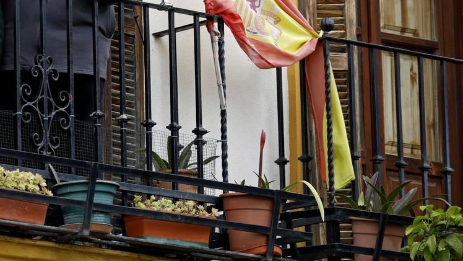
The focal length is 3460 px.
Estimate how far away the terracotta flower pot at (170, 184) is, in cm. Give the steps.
Edges: (152, 181), (197, 187)
Real size ≈ 20.6 cm
Apparent size = √((197 − 152)² + (187 − 181)²) = 45 px
Distance = focal length × real size / apparent size = 3460 × 20.6 / 45 = 1583.9 cm
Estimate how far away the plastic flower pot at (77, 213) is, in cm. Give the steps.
Edges: (52, 188), (118, 188)
Real size ≈ 26.7 cm
Apparent size = 118 − 52 = 66 px
Distance = focal length × real size / apparent size = 3460 × 26.7 / 66 = 1399.7 cm
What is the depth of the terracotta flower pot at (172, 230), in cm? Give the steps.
Edges: (124, 225), (210, 237)
Real size ≈ 36.8 cm
Apparent size = √((210 − 124)² + (237 − 225)²) = 87 px
Distance = focal length × real size / apparent size = 3460 × 36.8 / 87 = 1463.5 cm
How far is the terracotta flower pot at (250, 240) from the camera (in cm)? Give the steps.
Edges: (251, 194), (251, 253)
Real size ≈ 25.7 cm
Apparent size = 253 − 194 = 59 px
Distance = focal length × real size / apparent size = 3460 × 25.7 / 59 = 1507.2 cm
